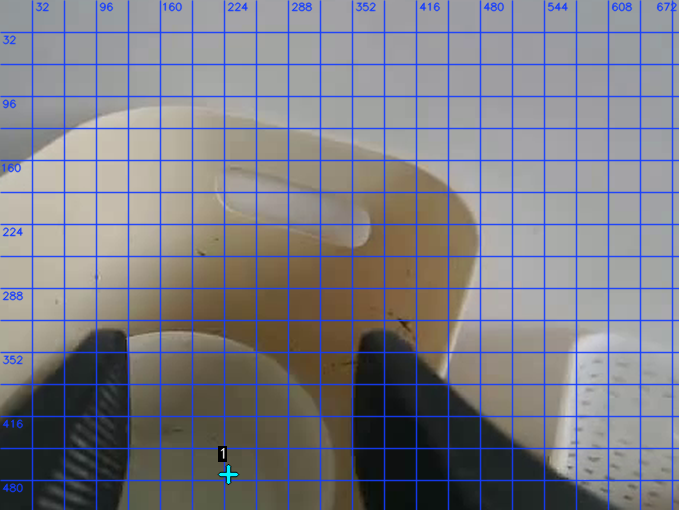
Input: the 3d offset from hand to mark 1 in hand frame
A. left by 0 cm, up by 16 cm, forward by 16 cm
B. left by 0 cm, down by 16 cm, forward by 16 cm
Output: B. left by 0 cm, down by 16 cm, forward by 16 cm
